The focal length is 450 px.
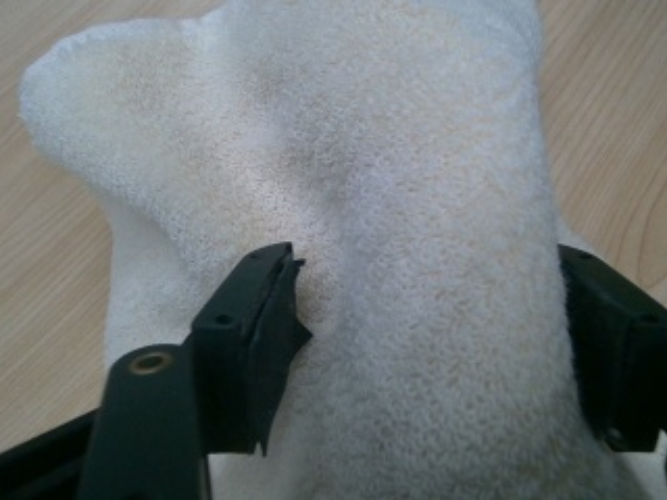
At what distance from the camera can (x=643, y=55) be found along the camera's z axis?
205 millimetres

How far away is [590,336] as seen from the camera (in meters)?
0.08

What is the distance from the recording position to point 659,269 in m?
0.17

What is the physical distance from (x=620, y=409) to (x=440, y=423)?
0.03 metres

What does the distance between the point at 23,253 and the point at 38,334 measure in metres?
0.04

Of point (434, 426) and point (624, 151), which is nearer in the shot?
point (434, 426)

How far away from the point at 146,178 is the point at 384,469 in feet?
0.39

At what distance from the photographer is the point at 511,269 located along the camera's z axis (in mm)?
81

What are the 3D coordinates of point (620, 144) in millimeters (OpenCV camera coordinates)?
(128, -47, 191)

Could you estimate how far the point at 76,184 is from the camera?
20.6 cm

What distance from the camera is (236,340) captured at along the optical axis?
0.07m

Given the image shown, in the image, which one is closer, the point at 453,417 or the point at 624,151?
the point at 453,417

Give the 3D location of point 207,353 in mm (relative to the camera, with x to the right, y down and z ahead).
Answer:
(-19, 16, 72)

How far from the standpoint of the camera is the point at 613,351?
71mm

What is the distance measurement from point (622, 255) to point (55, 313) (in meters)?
0.23

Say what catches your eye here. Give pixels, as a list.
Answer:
- towel (397, 157)

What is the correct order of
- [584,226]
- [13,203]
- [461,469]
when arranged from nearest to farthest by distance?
[461,469] < [584,226] < [13,203]

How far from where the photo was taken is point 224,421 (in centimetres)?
7.3
